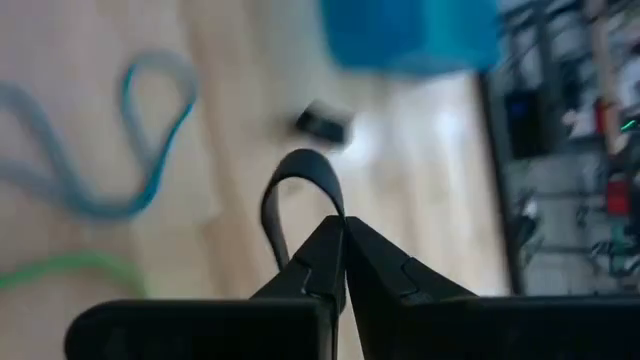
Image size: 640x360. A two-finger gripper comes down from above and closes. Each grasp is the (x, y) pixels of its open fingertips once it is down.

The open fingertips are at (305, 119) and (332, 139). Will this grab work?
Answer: No

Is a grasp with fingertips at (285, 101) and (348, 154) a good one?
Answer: Yes

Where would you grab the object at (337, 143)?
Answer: [[316, 159], [322, 103]]

